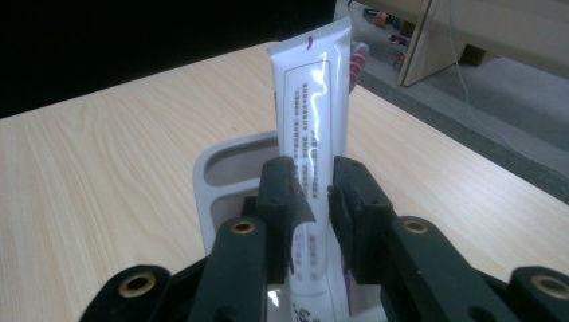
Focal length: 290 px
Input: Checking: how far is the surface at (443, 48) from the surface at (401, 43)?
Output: About 0.378 metres, straight-line.
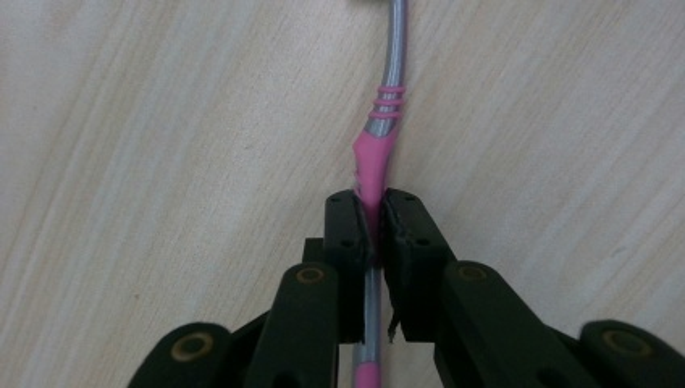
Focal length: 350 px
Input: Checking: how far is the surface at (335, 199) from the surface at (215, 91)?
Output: About 0.053 metres, straight-line.
